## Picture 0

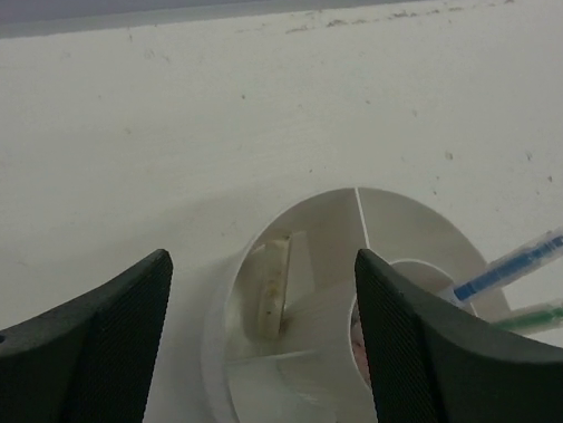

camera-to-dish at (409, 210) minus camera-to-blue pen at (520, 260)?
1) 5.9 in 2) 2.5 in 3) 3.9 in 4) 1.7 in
2)
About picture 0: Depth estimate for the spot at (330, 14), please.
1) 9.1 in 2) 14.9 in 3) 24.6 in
2)
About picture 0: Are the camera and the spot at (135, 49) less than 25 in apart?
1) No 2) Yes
2)
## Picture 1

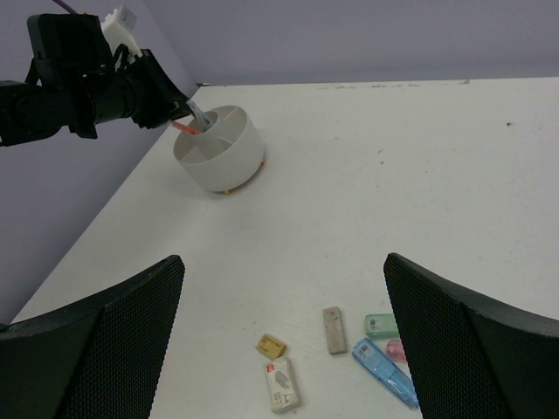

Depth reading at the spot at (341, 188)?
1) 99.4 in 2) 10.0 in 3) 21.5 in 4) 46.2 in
3)
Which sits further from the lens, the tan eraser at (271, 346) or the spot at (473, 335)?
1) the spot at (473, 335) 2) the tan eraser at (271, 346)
2)
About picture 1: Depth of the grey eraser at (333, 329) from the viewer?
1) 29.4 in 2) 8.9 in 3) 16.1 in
3)
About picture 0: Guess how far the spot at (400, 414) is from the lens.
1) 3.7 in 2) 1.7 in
1)
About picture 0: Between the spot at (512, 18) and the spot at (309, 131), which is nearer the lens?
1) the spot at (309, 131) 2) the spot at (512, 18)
1)
